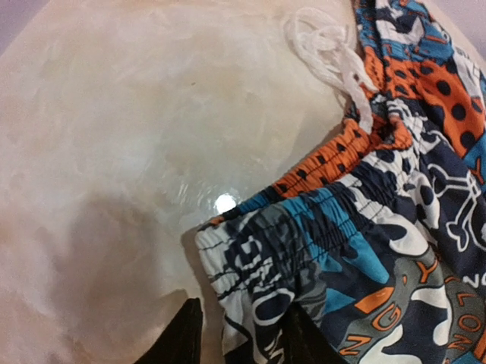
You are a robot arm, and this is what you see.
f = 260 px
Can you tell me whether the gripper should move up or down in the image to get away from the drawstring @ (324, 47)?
Down
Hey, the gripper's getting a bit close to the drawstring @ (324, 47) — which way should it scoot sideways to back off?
Left
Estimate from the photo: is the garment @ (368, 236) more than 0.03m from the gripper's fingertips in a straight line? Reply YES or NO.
YES
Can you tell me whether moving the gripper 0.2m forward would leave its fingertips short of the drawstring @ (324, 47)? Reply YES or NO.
NO
